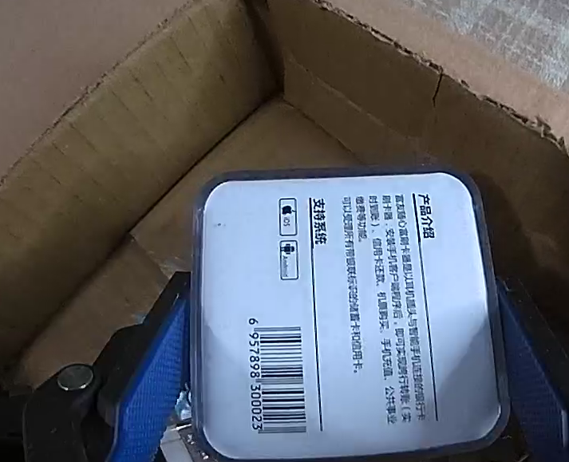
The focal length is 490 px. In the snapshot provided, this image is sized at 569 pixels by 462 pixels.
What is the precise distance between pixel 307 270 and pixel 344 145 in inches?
3.22

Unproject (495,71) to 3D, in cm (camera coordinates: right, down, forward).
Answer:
(8.5, -6.3, 17.9)

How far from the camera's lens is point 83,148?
0.466 feet

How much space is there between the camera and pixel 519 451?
0.13m

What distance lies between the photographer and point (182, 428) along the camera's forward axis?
13.3cm

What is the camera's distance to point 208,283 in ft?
0.35

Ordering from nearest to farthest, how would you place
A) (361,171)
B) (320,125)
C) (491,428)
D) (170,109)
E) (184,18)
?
(491,428) → (361,171) → (184,18) → (170,109) → (320,125)

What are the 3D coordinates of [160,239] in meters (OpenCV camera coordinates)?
(-0.045, 0.004, 0.176)

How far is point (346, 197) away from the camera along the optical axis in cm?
10.9

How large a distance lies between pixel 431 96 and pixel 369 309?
58 mm

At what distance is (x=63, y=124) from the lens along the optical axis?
132 mm

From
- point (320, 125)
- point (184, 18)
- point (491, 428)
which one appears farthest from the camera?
point (320, 125)

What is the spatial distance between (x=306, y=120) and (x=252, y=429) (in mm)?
119

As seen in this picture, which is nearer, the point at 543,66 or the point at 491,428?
the point at 491,428

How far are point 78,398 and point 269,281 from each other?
0.153ft

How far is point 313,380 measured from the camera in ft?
0.32

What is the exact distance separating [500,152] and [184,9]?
10.0 cm

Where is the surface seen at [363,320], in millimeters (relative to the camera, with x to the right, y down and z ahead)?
(16, 19, 100)

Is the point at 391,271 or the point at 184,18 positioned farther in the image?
the point at 184,18

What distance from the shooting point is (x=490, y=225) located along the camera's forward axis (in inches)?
5.51

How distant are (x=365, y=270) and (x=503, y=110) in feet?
0.16

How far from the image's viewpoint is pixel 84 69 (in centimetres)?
22.0
